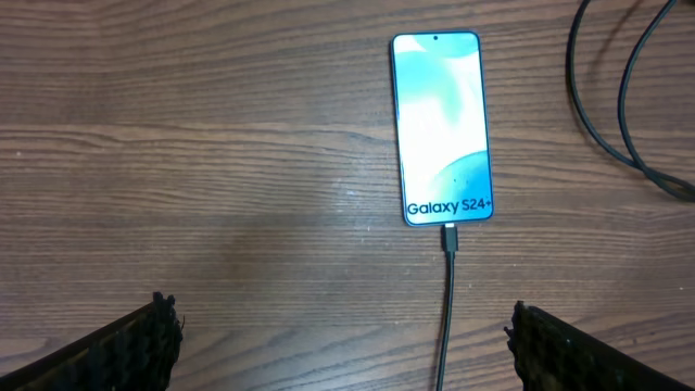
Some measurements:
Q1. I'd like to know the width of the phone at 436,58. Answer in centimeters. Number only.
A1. 7.5

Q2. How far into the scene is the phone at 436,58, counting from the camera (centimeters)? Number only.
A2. 29.0

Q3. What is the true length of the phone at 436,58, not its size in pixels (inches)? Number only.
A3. 6.1

